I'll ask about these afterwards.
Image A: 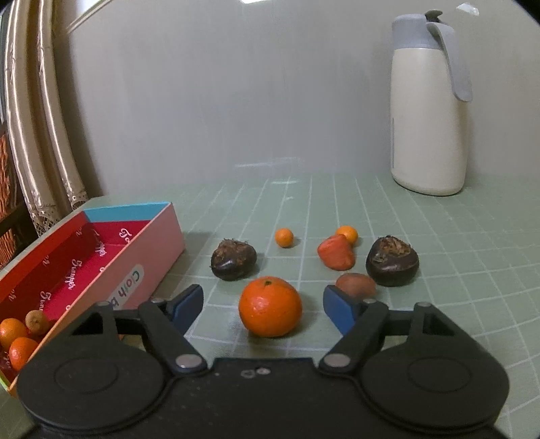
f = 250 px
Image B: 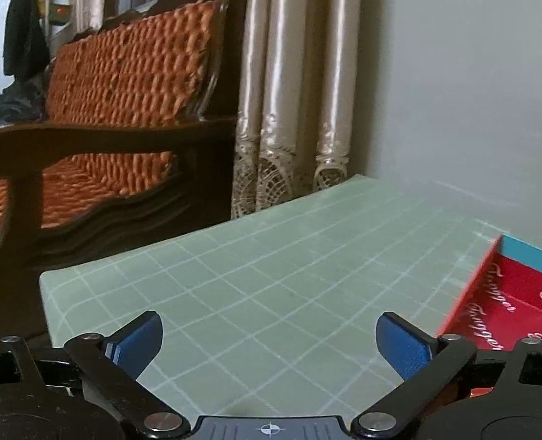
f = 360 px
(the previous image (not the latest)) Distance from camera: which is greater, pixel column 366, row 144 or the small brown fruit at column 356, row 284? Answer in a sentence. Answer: That would be pixel column 366, row 144.
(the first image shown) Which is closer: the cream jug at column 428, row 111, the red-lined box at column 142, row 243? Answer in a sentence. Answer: That's the red-lined box.
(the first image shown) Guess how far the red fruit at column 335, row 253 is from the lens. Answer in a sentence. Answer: The depth is 20.7 centimetres.
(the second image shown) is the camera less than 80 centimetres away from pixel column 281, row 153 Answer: Yes
